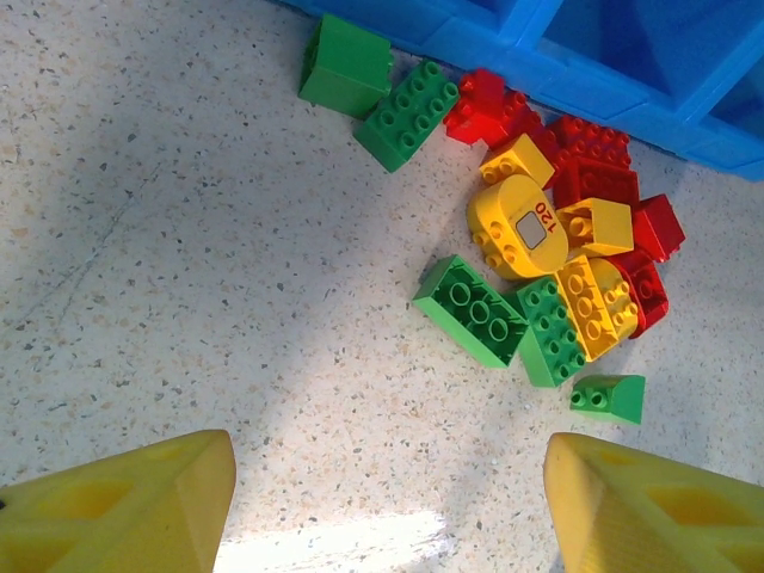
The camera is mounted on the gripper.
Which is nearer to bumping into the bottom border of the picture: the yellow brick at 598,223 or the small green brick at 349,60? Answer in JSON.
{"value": "the yellow brick"}
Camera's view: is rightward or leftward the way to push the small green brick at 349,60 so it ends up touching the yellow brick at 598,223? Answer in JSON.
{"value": "rightward"}
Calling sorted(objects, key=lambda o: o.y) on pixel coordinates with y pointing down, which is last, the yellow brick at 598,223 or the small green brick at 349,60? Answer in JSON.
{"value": "the yellow brick"}
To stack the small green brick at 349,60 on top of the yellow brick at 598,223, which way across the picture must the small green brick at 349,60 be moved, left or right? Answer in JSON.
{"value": "right"}
